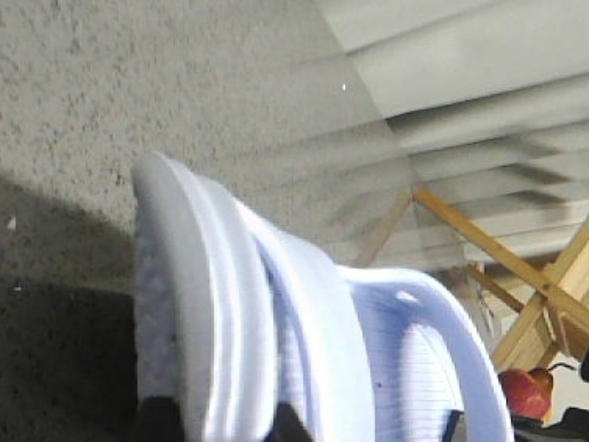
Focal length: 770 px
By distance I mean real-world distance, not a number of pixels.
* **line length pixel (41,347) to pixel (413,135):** 0.790 m
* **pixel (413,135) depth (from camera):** 0.971 m
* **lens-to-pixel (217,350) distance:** 0.098 m
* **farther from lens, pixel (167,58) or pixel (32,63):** pixel (167,58)
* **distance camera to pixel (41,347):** 0.227 m
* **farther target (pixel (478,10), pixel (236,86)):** pixel (478,10)
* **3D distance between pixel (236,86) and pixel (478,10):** 0.372 m
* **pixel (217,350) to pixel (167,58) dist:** 0.276 m
